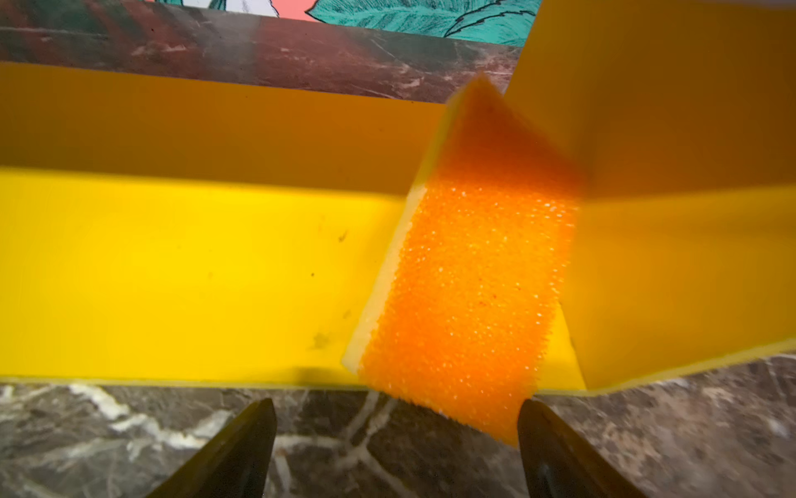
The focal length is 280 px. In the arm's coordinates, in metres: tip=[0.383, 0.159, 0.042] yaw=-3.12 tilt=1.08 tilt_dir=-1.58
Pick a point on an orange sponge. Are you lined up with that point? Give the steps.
Orange sponge: pixel (446, 346)
Where the gripper would land if lowered straight down: (387, 427)
Error right in the picture ~ 0.020 m
Error up in the picture ~ 0.022 m
Picture right, in the arm's axes = (cos(yaw), sin(yaw)) = (cos(-3.12), sin(-3.12)) = (-1.000, -0.022)
Picture up, in the arm's axes = (-sin(yaw), cos(yaw)) = (0.022, -1.000)
Move = error right * picture right + error up * picture up = 0.020 * (-1.000, -0.022) + 0.022 * (0.022, -1.000) = (-0.020, -0.022) m
New position = tip + move = (0.383, 0.159) + (-0.020, -0.022) = (0.363, 0.137) m
Length of the move = sqrt((-0.020)**2 + (-0.022)**2) = 0.030 m
Lined up (within 0.02 m)? 0.030 >= 0.02, so no
